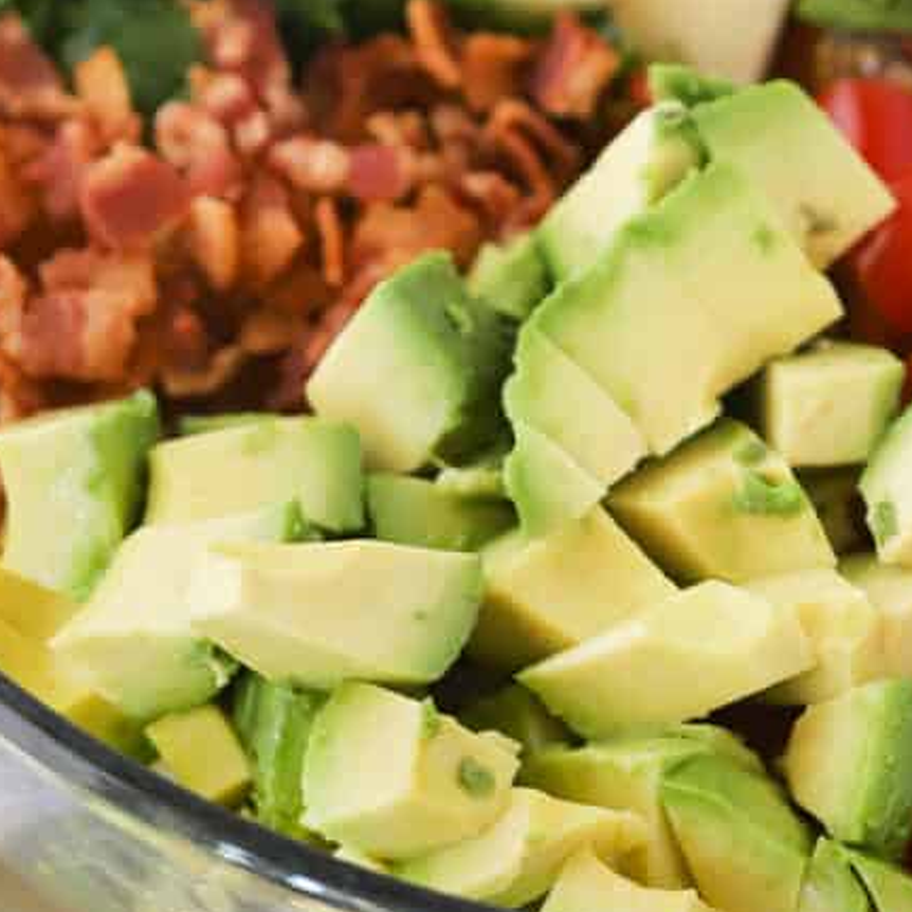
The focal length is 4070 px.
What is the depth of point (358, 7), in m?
0.496
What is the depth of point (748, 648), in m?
0.399
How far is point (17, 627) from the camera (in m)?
0.422
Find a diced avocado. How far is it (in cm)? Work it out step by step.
Position in the image: (337, 610)
Edges: (185, 608), (475, 614)
Apparent size = sqrt((475 - 185)^2 + (614 - 608)^2) = 290 px
Physical size ≈ 2.8 cm
Distance from the camera = focal length * physical size / apparent size = 4070 * 2.8 / 290 = 39.3 cm
